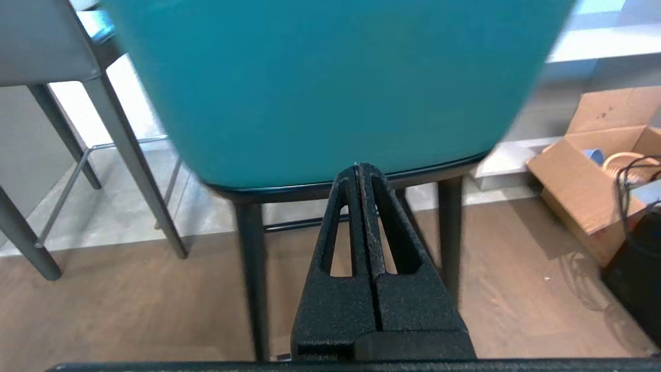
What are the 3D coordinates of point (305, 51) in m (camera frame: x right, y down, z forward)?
(-0.019, -0.092, 0.227)

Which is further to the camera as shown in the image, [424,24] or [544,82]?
[544,82]

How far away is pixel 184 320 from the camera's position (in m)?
0.821

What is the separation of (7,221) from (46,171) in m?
0.536

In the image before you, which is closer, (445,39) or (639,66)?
(445,39)

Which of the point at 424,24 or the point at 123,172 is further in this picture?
the point at 123,172

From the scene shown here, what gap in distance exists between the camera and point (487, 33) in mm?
239

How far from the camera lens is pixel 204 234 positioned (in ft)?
3.405

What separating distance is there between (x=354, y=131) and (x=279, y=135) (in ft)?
0.206

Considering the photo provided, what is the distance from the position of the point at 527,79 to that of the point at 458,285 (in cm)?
38.0

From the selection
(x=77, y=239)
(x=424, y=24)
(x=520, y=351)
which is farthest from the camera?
(x=77, y=239)

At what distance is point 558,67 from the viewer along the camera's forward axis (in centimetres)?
119.5

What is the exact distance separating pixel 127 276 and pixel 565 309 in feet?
3.789

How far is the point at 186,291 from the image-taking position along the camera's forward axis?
0.882 meters

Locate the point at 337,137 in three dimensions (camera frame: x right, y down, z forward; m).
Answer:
(0.003, -0.041, 0.284)

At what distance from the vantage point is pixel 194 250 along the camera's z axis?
98.9 cm

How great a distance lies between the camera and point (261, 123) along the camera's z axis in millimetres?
268

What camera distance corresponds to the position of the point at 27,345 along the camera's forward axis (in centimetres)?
78.3

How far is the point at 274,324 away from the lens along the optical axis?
31.74 inches

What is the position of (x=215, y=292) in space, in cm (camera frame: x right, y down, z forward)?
(-31.6, 28.3, 87.9)

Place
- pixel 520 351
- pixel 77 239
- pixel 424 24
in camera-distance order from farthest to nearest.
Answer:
pixel 77 239 > pixel 520 351 > pixel 424 24

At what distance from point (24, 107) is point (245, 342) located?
3.785 ft

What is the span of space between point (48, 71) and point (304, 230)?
27.81 inches
